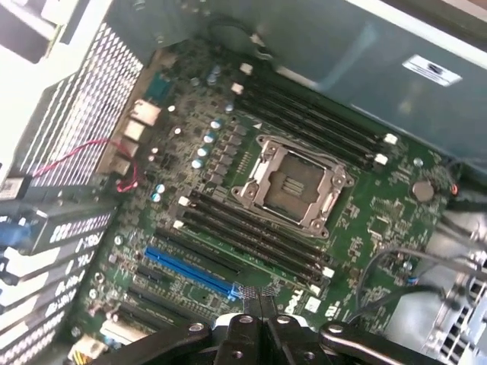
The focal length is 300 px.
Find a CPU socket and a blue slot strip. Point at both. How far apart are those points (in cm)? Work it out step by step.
CPU socket: pixel (294, 184), depth ≈ 29.1 cm
Blue slot strip: pixel (229, 289), depth ≈ 28.3 cm
Gap across the image ≈ 11.8 cm
Depth gap = 29.1 − 28.3 = 0.8 cm
Distance = √(gap across the image² + depth gap²) = √(11.8² + 0.8²) = 11.8 cm
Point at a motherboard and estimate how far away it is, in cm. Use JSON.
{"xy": [272, 188], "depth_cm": 28.9}
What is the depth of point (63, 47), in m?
0.155
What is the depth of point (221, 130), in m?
0.292
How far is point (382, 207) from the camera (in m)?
0.292
